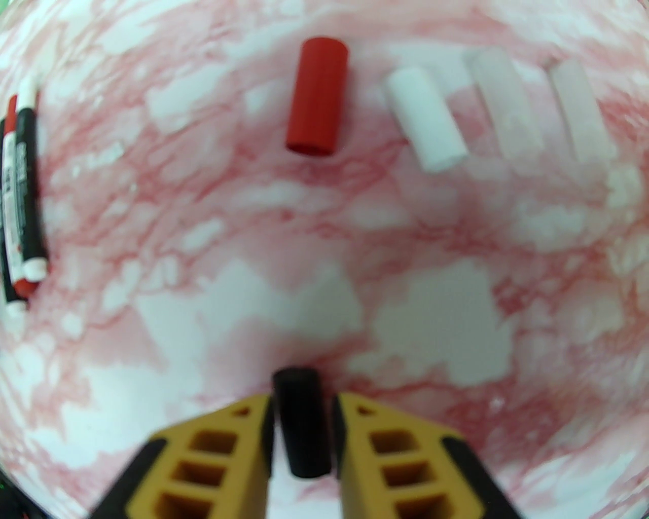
Suppose this photo were printed on window glass so it reads correctly from indoors. Seen from outdoors, is the white cap at (425, 119) to the right or left of the black cap at (303, 425)?
=> left
Were the photo printed and hung upside down on a wall, which of the red cap at (317, 99) or the black cap at (303, 425) would be seen nearer the ceiling?
=> the black cap
Which of the white cap at (425, 119) or the black cap at (303, 425) could be slid right, as the camera sees it, without getting any closer to the other?
=> the white cap
